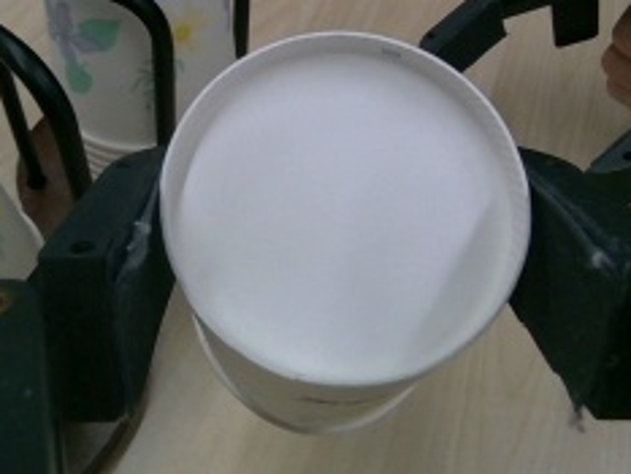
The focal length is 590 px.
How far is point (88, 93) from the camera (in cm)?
19.1
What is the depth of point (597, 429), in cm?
21.9
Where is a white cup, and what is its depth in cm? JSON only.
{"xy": [345, 199], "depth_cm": 8.6}
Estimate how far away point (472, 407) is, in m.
0.22
